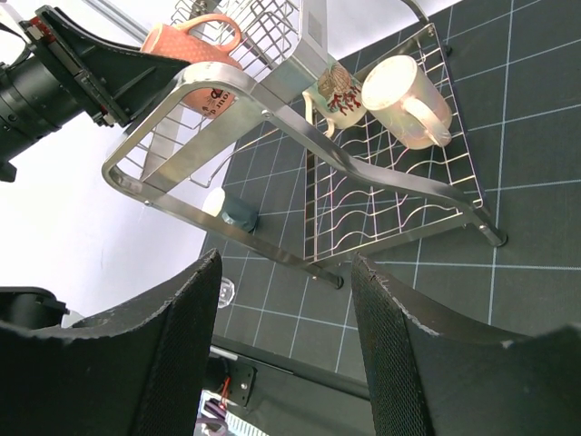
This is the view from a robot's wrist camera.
lens-to-spot at (484,248) distance ... 464 mm
the spot at (307,359) depth (from camera) ... 597 mm
camera depth of the spot at (498,407) ... 50 mm
camera-nearest of the spot at (216,244) and the spot at (232,72) ... The spot at (232,72)
depth to the spot at (527,277) ... 418 mm
the spot at (195,52) depth from viewpoint ... 349 mm
